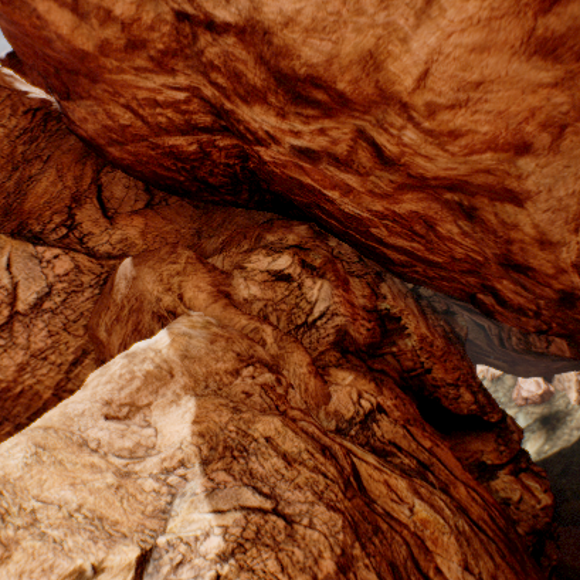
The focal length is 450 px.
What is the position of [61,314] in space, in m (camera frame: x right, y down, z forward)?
(-7.29, 0.71, 14.53)

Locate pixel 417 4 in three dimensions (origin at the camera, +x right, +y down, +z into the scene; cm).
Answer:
(204, -456, 685)

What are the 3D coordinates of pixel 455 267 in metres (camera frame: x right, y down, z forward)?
(4.49, -0.67, 12.35)

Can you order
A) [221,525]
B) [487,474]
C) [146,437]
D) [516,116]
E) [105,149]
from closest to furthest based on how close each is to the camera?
[221,525] → [516,116] → [146,437] → [487,474] → [105,149]

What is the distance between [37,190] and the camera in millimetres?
16590

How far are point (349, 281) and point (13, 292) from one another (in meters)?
10.5

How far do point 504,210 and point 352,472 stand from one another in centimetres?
594

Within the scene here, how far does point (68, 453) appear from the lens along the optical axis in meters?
7.84

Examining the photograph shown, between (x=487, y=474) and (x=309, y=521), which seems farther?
(x=487, y=474)

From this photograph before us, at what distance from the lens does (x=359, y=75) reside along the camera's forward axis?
7.85 m

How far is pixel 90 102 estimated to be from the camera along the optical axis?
13.7 metres

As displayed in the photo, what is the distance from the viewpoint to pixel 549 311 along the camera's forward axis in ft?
38.4

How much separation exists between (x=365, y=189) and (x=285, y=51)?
13.0ft

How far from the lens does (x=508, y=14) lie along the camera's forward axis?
653cm

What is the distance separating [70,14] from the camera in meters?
9.85

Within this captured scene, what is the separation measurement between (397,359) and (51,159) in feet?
49.7

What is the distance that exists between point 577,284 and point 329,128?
6.20 m

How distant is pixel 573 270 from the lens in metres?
9.41

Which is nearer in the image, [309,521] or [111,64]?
[309,521]

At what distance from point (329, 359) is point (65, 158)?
1353 centimetres

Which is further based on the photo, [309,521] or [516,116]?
[516,116]

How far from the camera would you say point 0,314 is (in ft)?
45.1

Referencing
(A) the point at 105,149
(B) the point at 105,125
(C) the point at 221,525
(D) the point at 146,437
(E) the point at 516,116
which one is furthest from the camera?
(A) the point at 105,149
